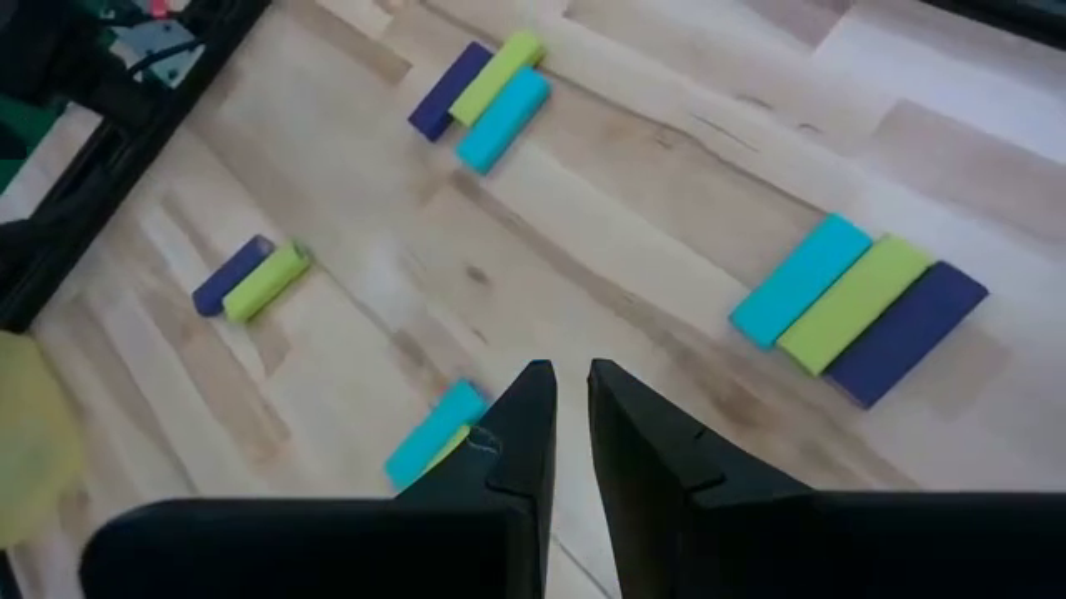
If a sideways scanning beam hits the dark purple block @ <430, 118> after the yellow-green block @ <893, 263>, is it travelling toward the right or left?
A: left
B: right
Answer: A
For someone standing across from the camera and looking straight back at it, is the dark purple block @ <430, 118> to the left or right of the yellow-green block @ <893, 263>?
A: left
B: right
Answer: B
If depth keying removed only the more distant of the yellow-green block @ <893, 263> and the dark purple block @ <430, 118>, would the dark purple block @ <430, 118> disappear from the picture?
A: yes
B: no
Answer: A
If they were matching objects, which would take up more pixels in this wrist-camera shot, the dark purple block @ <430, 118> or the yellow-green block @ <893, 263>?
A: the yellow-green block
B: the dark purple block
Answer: A
